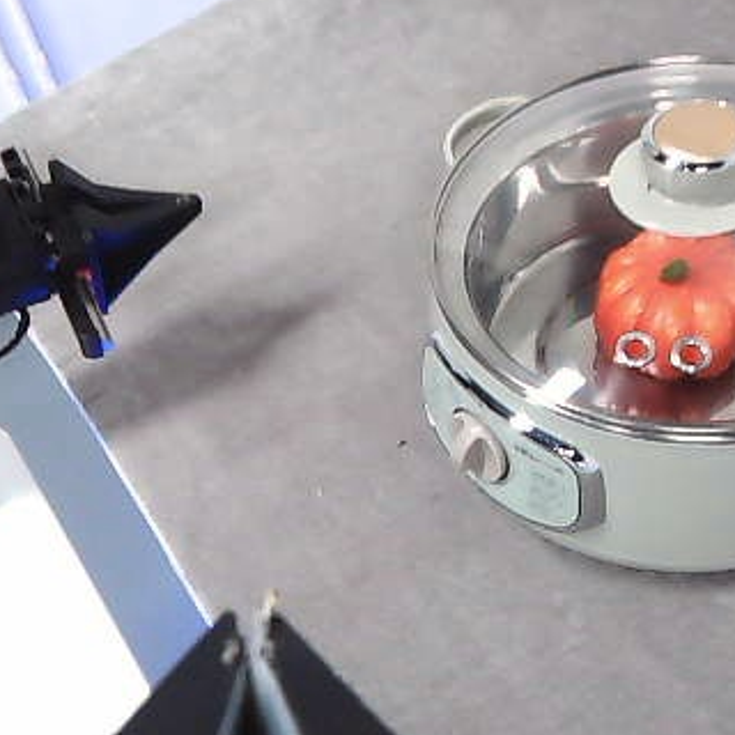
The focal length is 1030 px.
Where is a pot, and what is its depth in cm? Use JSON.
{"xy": [733, 469], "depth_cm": 43.7}
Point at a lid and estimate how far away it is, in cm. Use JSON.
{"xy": [662, 217], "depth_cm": 45.4}
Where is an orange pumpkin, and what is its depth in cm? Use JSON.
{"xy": [678, 302], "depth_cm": 50.1}
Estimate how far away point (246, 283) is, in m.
0.719
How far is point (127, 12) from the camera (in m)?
1.603
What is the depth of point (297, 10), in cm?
88.7
